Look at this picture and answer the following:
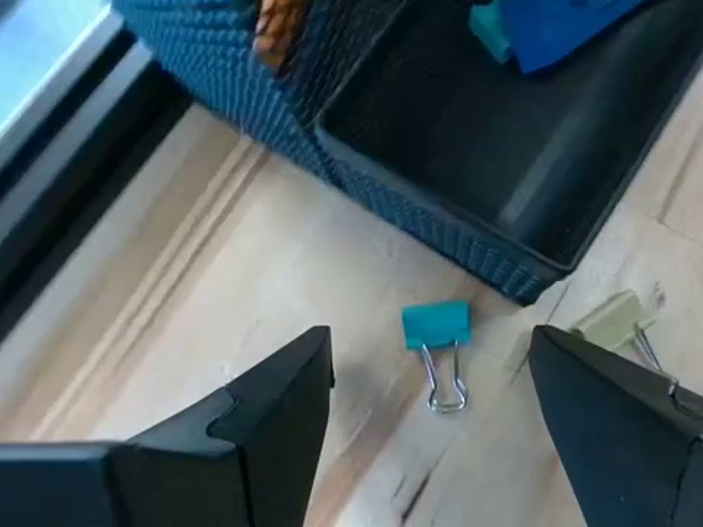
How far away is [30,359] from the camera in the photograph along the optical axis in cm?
13.0

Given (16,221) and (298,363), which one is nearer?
(298,363)

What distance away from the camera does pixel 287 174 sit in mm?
128

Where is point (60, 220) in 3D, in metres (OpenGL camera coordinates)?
(-0.074, 0.011, -0.129)

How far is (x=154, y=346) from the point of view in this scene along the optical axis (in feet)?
0.408

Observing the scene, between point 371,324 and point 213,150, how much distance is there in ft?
0.213

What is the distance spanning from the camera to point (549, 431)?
3.70 inches

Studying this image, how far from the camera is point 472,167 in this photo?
0.386 feet

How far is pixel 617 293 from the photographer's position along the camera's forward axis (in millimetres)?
106

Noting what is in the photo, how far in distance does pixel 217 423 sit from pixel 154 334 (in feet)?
0.227

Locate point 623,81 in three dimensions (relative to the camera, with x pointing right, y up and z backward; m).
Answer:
(0.069, 0.047, -0.114)

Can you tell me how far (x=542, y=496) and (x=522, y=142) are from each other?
0.275 ft

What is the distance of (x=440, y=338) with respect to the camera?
110mm

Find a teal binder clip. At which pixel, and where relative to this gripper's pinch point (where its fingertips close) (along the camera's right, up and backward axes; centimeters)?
(437, 344), offset (-0.1, 0.1, -0.3)

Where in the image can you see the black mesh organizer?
[484, 191]

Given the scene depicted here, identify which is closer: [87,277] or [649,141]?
[649,141]

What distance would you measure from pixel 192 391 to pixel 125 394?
0.018 meters

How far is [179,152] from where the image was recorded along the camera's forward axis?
0.444ft

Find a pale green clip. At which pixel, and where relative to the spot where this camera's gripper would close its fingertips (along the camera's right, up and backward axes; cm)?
(623, 318), offset (4.2, 0.7, 0.3)

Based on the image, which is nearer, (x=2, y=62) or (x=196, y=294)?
(x=196, y=294)
